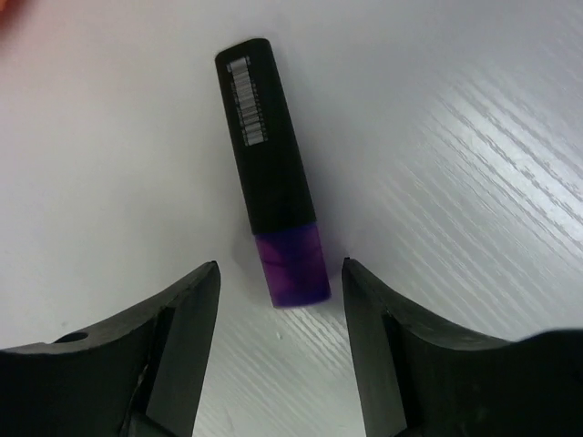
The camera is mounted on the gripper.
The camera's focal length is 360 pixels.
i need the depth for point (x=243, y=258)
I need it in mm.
161 mm
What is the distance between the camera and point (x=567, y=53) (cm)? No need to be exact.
12 cm
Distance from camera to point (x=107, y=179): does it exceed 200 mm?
no
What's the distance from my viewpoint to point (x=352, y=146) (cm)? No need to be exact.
14 cm
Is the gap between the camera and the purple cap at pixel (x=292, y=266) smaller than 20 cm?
yes
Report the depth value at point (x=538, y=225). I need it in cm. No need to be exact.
13 cm
